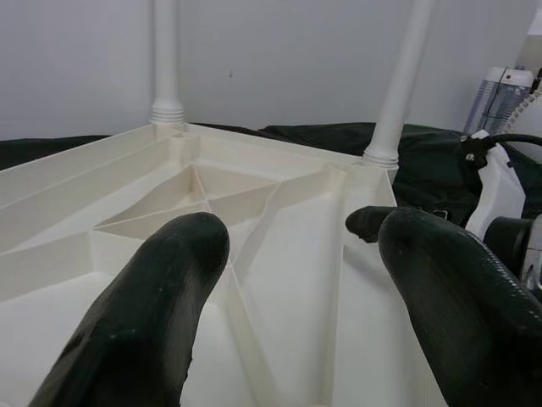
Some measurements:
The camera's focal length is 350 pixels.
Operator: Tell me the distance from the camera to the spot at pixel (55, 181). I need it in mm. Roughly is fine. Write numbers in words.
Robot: three hundred seven millimetres
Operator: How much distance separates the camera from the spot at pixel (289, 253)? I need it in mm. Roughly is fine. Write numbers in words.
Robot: two hundred seventy-nine millimetres
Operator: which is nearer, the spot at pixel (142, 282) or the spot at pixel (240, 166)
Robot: the spot at pixel (142, 282)
